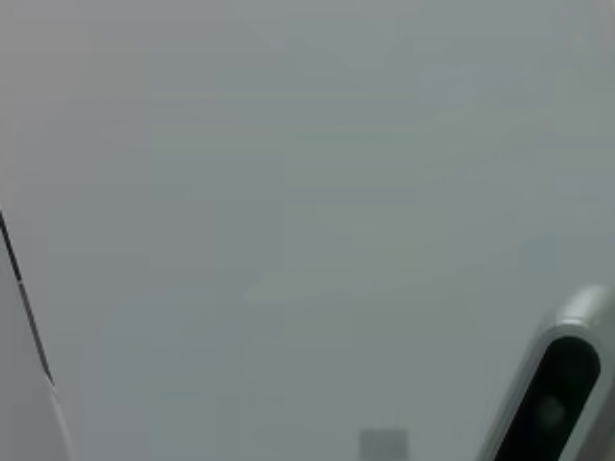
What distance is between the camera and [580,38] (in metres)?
0.755

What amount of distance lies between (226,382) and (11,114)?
0.727 feet

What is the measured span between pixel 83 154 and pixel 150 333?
0.401 ft

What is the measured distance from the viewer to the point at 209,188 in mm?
804

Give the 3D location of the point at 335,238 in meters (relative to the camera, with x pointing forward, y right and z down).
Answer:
(0.788, 0.017, 0.005)

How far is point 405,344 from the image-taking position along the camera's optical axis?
781 millimetres

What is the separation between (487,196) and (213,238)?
171mm

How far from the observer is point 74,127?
0.821 meters

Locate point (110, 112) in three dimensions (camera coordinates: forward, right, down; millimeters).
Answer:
(816, -125, -75)

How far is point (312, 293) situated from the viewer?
31.20 inches

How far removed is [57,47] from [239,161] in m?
0.139

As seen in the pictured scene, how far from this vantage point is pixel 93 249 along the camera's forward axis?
2.693ft

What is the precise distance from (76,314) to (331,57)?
23.1 centimetres

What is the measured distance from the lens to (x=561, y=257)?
2.496 feet

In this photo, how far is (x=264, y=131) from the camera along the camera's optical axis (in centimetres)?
79.6

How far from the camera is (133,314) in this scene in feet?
2.680

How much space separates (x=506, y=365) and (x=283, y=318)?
5.49 inches

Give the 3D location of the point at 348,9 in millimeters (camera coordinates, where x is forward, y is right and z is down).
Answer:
(782, 24, -132)
